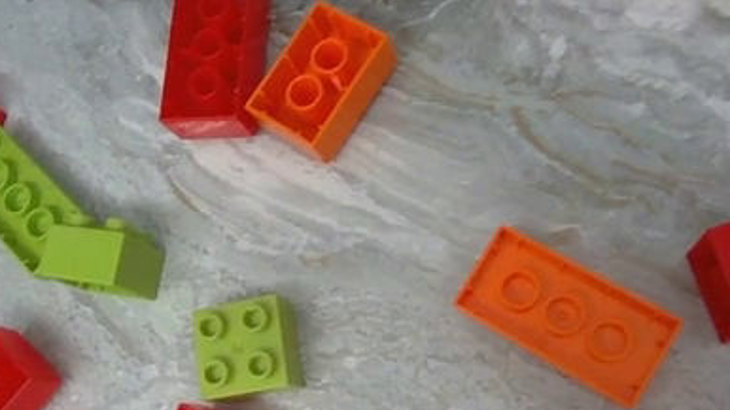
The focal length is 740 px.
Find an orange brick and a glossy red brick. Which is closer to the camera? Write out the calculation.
Orange brick: at (528, 291), depth ≈ 24.1 cm
Glossy red brick: at (220, 2), depth ≈ 27.9 cm
Comparison: 24.1 < 27.9
Closer: orange brick
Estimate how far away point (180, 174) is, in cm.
29.2
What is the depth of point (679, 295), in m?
0.24
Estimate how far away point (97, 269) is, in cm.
25.7
